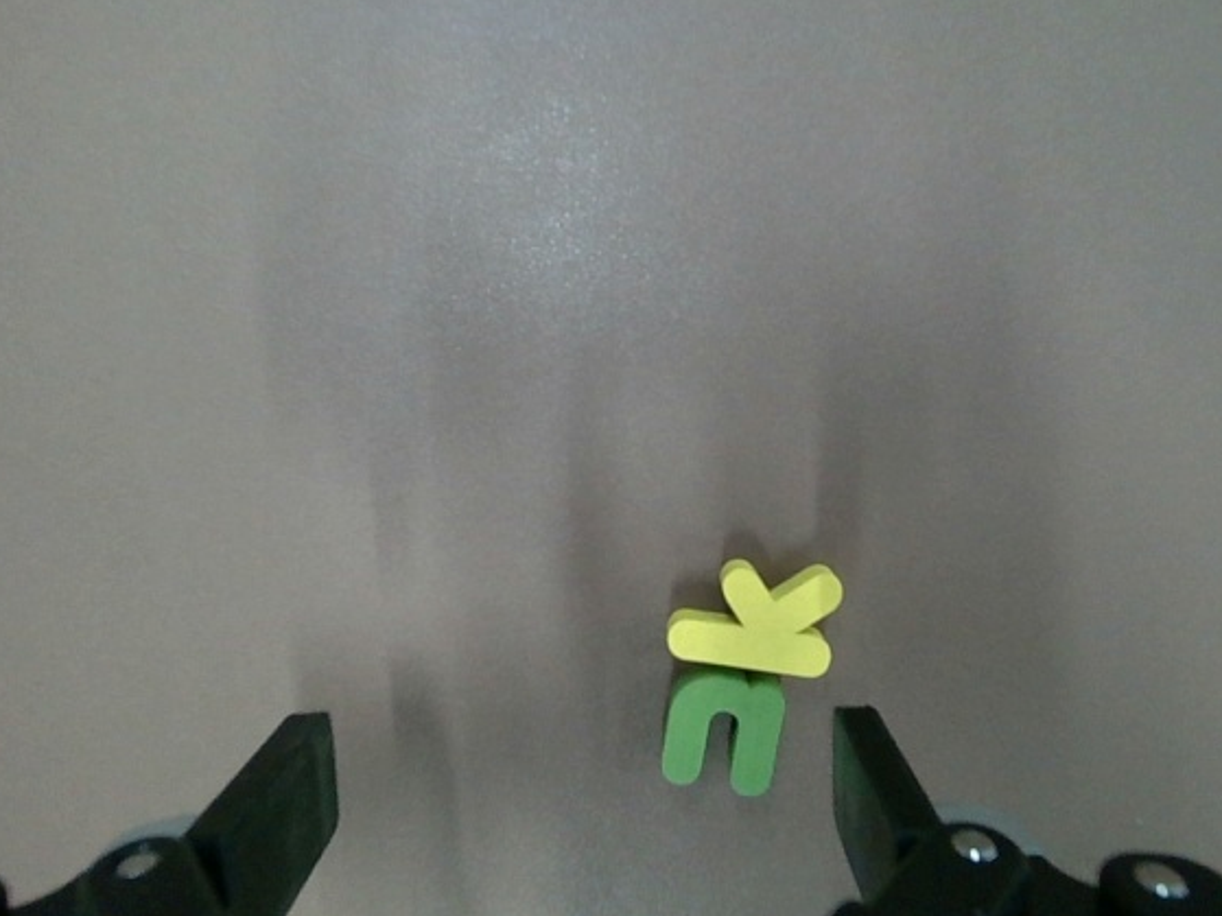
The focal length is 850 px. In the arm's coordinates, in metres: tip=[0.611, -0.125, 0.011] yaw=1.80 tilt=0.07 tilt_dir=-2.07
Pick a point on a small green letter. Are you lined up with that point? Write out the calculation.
Small green letter: at (707, 694)
Spot straight below the gripper: (593, 688)
Offset right in the picture: about 0.024 m
Offset up in the picture: about 0.002 m
Picture right, in the arm's axes = (cos(yaw), sin(yaw)) = (cos(1.80), sin(1.80)) = (-0.227, 0.974)
Picture up, in the arm's axes = (-sin(yaw), cos(yaw)) = (-0.974, -0.227)
Move = offset right * picture right + offset up * picture up = 0.024 * (-0.227, 0.974) + 0.002 * (-0.974, -0.227) = (-0.007, 0.023) m
Target = tip + move = (0.611, -0.125) + (-0.007, 0.023) = (0.604, -0.102) m
Length of the move = sqrt((-0.007)^2 + 0.023^2) = 0.024 m
Lined up (within 0.02 m)? 0.024 >= 0.02, so no
